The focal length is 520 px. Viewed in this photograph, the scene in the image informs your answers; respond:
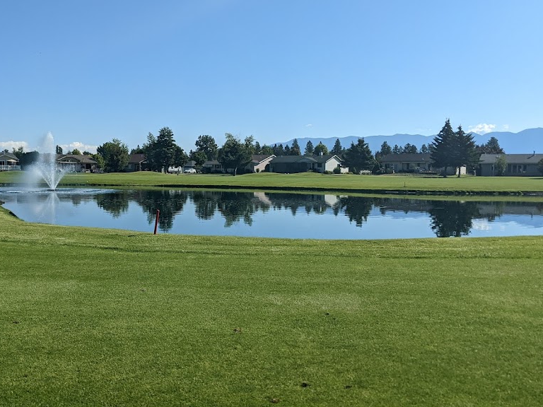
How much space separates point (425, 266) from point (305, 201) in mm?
32483

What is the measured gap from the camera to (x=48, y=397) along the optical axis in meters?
4.56

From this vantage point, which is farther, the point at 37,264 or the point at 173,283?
the point at 37,264

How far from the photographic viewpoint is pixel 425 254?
41.0 feet

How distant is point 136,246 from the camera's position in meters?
12.9

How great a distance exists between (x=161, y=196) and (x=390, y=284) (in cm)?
3974

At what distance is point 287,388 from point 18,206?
34313mm

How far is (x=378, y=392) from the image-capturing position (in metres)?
4.81

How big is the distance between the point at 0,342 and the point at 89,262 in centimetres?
505

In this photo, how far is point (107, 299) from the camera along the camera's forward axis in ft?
25.0

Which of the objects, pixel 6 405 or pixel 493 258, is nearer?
pixel 6 405

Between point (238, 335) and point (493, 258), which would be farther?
point (493, 258)

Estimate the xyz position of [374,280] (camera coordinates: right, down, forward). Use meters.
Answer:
(1.76, 1.33, 9.14)

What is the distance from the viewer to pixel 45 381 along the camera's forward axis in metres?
4.84

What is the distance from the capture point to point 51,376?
492cm

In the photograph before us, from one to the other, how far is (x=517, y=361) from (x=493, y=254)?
24.8 feet

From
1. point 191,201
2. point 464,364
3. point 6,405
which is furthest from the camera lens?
point 191,201

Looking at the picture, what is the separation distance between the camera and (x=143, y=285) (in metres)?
8.54

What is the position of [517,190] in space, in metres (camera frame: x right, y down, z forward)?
(23.57, -1.25, 51.82)

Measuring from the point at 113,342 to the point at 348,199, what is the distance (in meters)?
40.4

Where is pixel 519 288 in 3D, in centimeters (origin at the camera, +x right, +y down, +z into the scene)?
(394, 136, 862)

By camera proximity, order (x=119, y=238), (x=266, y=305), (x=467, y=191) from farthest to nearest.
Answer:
(x=467, y=191)
(x=119, y=238)
(x=266, y=305)

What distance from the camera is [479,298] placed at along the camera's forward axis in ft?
26.1
